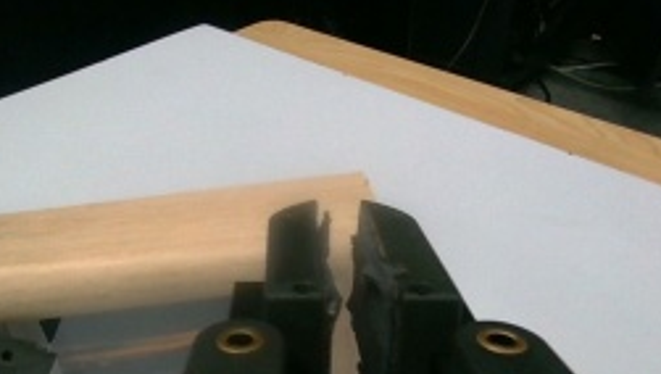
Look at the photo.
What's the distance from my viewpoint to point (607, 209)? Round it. Approx. 35 centimetres
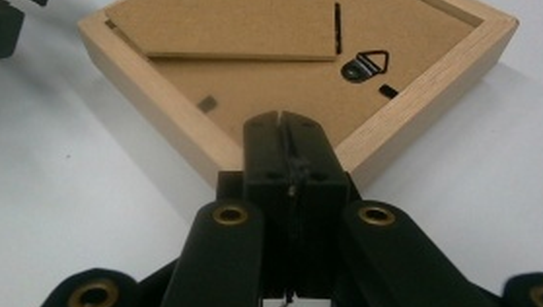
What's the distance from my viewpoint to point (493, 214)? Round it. Approx. 15 centimetres
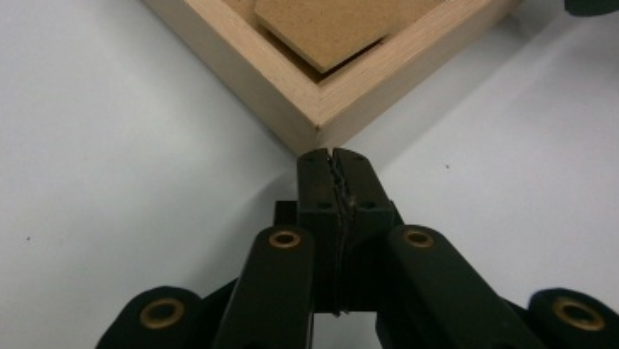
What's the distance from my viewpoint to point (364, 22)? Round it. Approx. 13 centimetres
